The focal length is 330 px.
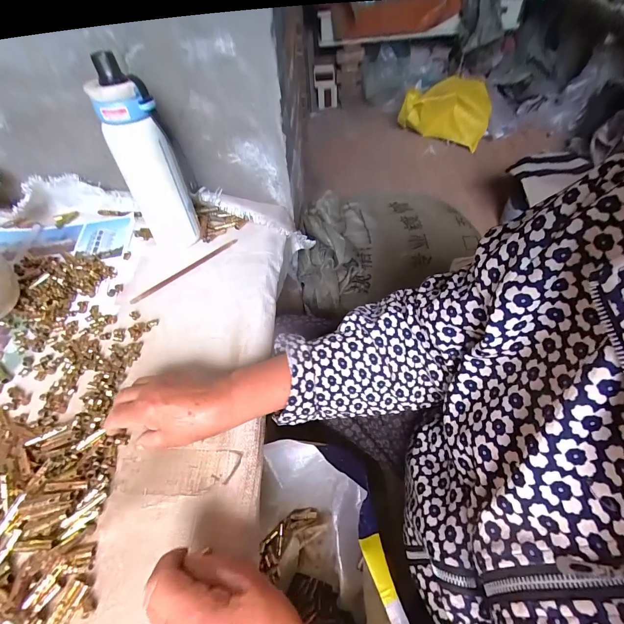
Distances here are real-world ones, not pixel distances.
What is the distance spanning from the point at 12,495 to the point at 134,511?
0.127 m

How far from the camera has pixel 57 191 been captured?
0.560m

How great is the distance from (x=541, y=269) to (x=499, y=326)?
0.154 feet

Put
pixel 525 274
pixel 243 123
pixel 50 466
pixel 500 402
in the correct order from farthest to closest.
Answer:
1. pixel 243 123
2. pixel 50 466
3. pixel 500 402
4. pixel 525 274

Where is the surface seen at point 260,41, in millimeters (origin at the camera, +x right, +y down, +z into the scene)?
(-51, -269, 329)

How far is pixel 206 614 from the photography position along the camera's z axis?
0.212 metres

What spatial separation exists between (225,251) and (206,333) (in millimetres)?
155

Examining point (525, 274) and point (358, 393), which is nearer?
point (525, 274)

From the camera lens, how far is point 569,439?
7.57 inches

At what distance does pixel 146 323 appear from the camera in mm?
453

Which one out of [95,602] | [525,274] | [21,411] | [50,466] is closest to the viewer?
[525,274]

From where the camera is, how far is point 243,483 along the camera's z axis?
0.324 m

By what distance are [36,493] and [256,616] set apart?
252 mm

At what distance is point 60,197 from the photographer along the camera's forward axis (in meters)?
0.576

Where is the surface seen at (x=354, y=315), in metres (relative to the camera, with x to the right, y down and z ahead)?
(0.045, 0.004, 0.346)

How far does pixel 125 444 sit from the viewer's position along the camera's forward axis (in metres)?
0.350

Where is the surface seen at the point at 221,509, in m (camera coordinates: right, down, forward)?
(-0.086, 0.187, 0.314)

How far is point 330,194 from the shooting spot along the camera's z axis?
869mm

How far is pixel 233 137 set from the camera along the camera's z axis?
1.707 feet

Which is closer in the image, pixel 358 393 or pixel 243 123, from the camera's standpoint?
pixel 358 393

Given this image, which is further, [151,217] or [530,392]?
[151,217]

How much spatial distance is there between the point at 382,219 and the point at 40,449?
84.6 centimetres

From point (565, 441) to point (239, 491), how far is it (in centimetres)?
27.2
